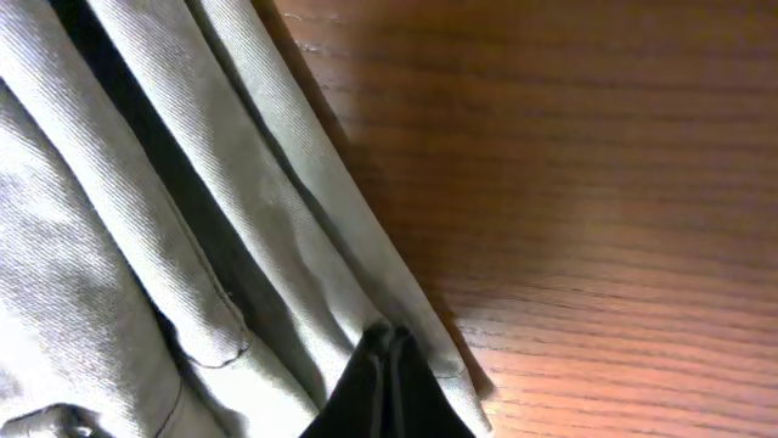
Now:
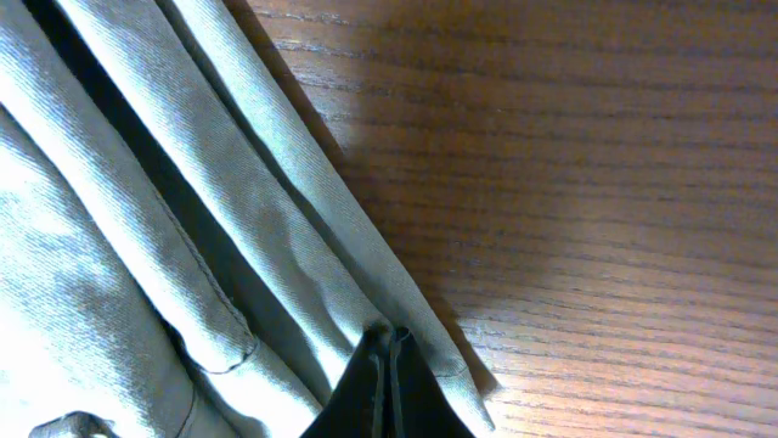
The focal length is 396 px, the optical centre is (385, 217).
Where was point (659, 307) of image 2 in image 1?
[659, 307]
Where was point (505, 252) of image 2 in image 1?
[504, 253]
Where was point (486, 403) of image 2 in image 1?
[485, 403]
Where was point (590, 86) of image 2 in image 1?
[590, 87]
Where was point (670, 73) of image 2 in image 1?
[671, 74]
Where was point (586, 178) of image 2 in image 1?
[586, 179]
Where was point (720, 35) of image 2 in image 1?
[722, 36]
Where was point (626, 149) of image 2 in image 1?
[627, 150]
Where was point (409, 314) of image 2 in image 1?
[409, 314]
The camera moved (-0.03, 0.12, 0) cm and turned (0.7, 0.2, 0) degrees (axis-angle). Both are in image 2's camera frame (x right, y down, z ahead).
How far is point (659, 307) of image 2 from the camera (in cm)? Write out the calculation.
In image 1: (659, 307)
Lens distortion: small
Corrected for the turn = (659, 307) rotated by (-0.7, -0.2, 0) degrees = (658, 312)
Disparity in y = 312 − 307 = 5 px, too small to triangulate
Estimated depth ≈ 8.7 cm
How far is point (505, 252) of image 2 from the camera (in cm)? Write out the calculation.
In image 1: (504, 253)
Lens distortion: small
Corrected for the turn = (504, 253) rotated by (-0.7, -0.2, 0) degrees = (503, 258)
Disparity in y = 258 − 252 = 6 px, too small to triangulate
Estimated depth ≈ 8.5 cm
